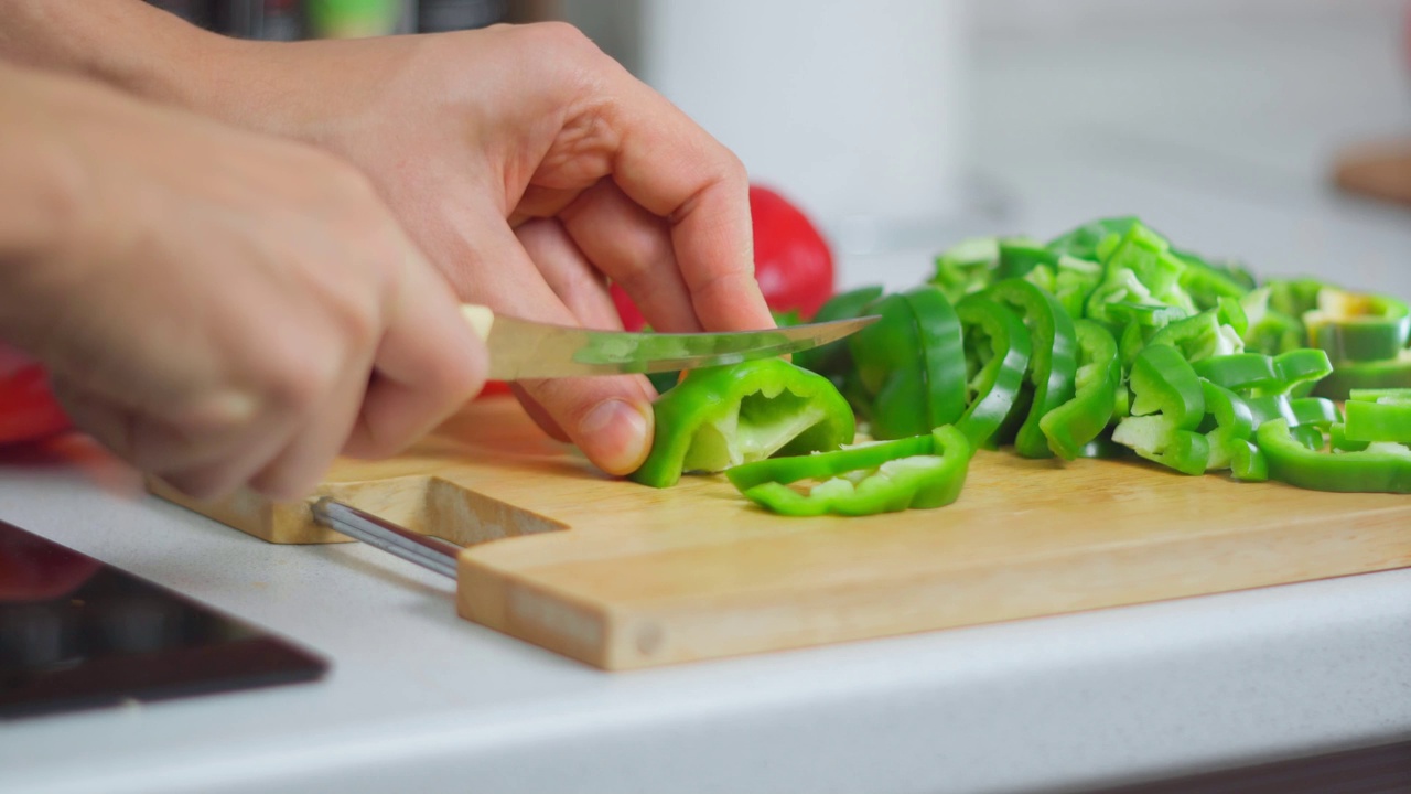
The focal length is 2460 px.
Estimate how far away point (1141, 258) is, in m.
0.749
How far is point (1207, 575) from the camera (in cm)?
61.0
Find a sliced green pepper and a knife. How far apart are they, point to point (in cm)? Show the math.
Sliced green pepper: pixel (864, 476), depth ≈ 66.6 cm
Knife: pixel (633, 346), depth ≈ 64.3 cm
Gap across the image ≈ 7.1 cm
Depth gap = 66.6 − 64.3 = 2.3 cm
Straight-line distance = √(gap across the image² + depth gap²) = √(7.1² + 2.3²) = 7.5 cm
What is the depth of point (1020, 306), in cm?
74.0
